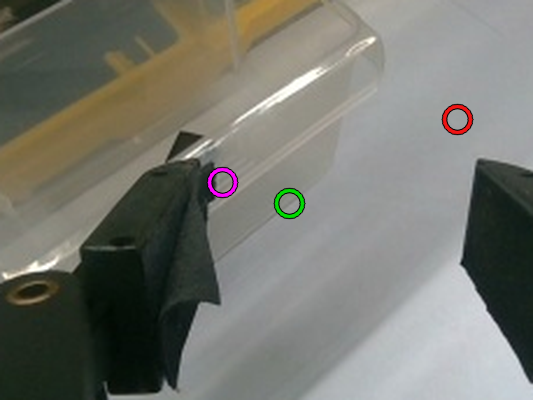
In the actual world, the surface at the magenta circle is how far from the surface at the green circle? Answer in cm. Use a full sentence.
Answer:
The real-world distance between the surface at the magenta circle and the surface at the green circle is approximately 10.2 centimeters.
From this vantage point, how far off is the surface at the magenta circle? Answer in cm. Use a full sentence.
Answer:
Relative to the camera, the surface at the magenta circle sits at a depth of 13.6 centimeters.
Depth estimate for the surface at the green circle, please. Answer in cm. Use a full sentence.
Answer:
From where the picture was taken, the surface at the green circle is about 23.5 centimeters away.
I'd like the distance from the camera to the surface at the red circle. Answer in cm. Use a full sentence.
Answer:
The distance from the camera to the surface at the red circle is 25.4 centimeters.
